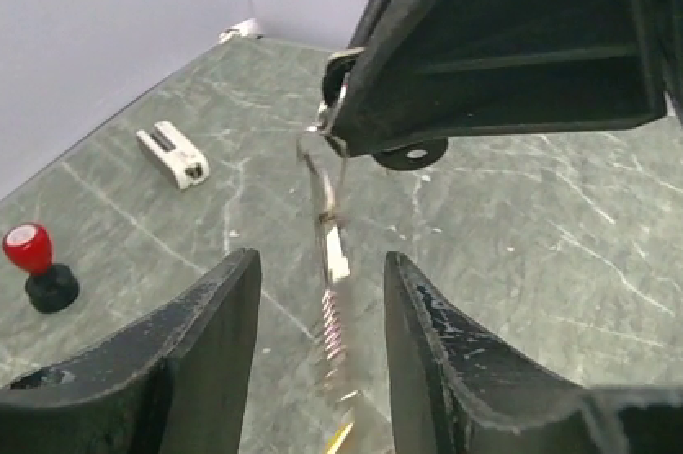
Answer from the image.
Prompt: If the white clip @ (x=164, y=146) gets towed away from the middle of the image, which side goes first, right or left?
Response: Left

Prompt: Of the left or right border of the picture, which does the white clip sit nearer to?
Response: Left

